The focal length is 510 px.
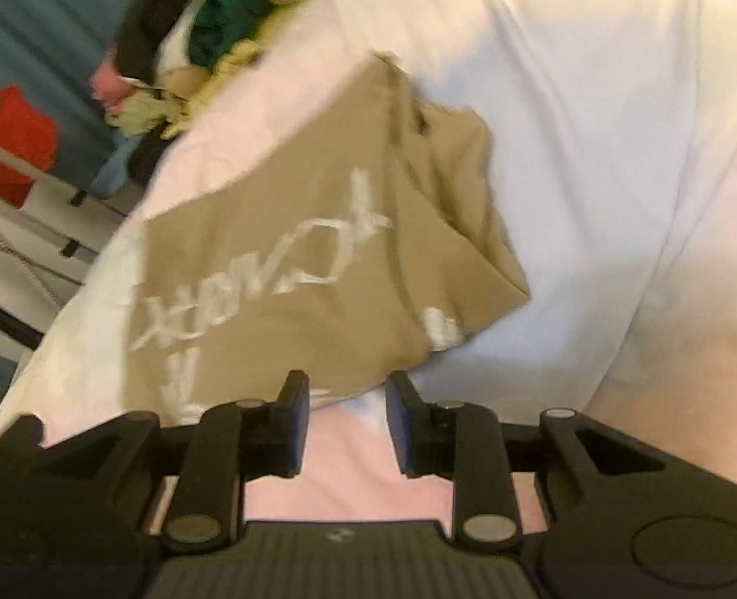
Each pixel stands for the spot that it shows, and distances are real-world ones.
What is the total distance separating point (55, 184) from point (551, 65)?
1.163 meters

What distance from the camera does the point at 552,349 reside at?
208mm

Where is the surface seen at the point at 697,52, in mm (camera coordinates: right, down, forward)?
(179, -128, 205)

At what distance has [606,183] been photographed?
0.723 ft

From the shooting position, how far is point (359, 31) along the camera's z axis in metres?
0.366

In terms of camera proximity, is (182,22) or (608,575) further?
(182,22)

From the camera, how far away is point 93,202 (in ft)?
3.622

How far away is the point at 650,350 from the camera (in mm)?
183

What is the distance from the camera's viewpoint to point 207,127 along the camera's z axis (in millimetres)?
460

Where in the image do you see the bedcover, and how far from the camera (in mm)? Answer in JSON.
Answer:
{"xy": [640, 111], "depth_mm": 218}

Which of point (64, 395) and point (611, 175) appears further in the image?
point (64, 395)

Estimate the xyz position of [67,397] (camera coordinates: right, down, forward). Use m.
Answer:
(-0.315, 0.108, 0.460)

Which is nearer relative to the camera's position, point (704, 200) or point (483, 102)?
point (704, 200)

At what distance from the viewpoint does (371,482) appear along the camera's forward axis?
0.229 metres

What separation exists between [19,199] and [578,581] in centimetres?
133.2

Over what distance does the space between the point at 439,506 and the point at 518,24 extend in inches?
11.00

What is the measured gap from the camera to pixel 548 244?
9.02 inches

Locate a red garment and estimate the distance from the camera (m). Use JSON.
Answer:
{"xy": [9, 146], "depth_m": 0.907}

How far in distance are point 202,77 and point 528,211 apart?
3.067 feet
